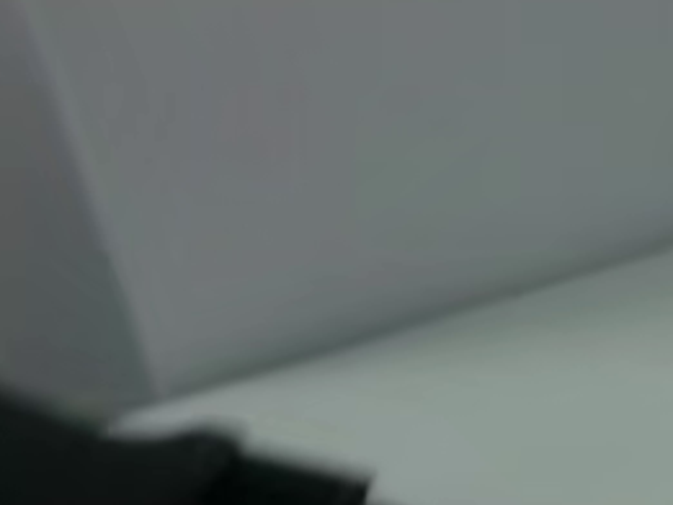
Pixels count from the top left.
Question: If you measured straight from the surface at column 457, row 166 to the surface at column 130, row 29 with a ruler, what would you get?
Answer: 182 mm

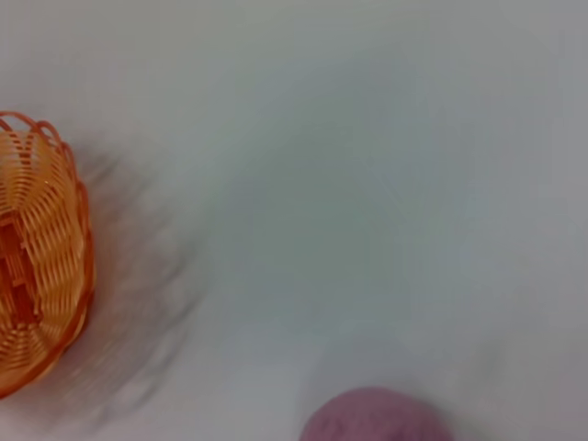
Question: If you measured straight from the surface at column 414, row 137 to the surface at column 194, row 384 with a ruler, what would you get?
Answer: 181 mm

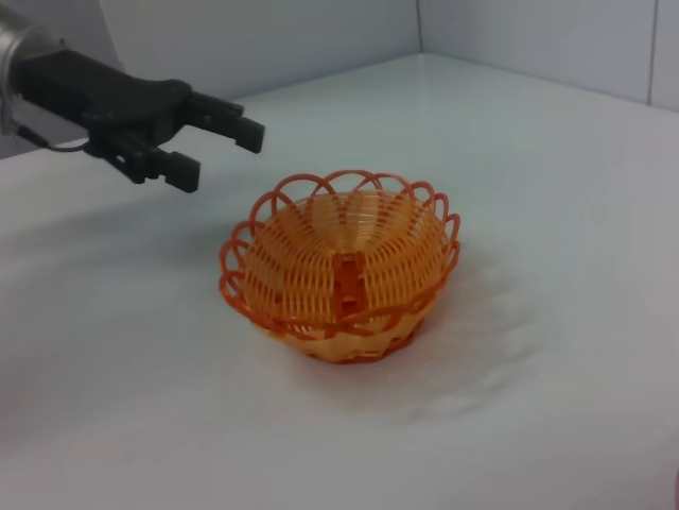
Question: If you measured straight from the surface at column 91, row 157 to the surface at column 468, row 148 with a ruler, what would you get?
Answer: 398 mm

